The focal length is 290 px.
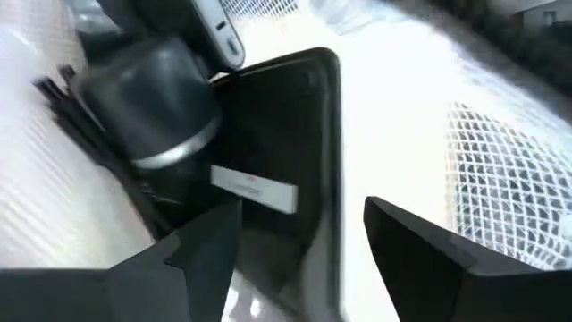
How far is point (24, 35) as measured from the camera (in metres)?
0.16

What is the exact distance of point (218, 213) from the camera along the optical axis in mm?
88

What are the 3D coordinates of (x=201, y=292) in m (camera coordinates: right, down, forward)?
(-0.019, 0.030, 0.067)

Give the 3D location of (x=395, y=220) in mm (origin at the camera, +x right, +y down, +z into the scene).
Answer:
(32, 17, 83)

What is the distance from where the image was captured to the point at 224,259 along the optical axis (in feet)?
0.27

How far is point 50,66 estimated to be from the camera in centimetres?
16.9

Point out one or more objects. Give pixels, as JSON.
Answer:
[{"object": "white sticker", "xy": [253, 186]}]

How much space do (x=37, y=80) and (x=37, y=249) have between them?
0.337 ft

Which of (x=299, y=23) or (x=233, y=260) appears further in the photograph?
(x=299, y=23)

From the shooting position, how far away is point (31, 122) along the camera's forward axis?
0.17 meters

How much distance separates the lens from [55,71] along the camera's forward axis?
0.17 meters

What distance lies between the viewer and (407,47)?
0.899 feet

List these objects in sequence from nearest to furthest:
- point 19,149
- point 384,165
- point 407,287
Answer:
point 407,287
point 19,149
point 384,165

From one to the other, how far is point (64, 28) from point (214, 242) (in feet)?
0.57

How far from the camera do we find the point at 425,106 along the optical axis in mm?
291

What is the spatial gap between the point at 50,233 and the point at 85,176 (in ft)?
0.13

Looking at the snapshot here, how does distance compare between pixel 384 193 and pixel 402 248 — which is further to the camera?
pixel 384 193

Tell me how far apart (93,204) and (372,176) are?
8.92 inches
